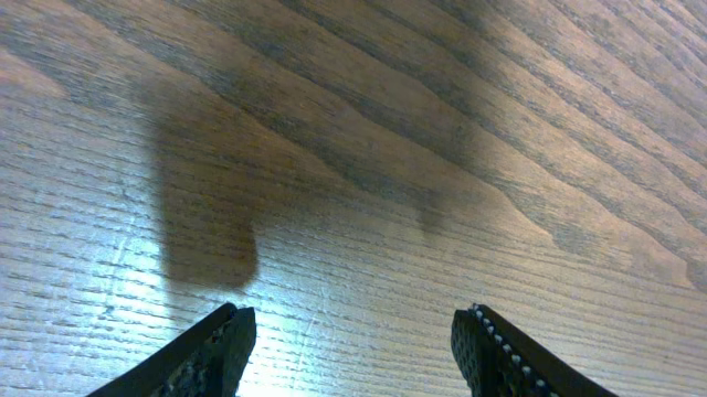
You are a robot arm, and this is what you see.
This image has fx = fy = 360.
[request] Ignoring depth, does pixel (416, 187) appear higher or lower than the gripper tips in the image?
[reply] higher
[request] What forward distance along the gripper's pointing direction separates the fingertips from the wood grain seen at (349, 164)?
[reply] 1.2 in
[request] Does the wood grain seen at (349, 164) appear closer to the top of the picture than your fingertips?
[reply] yes
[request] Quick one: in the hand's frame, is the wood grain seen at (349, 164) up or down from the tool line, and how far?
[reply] 1.3 in up
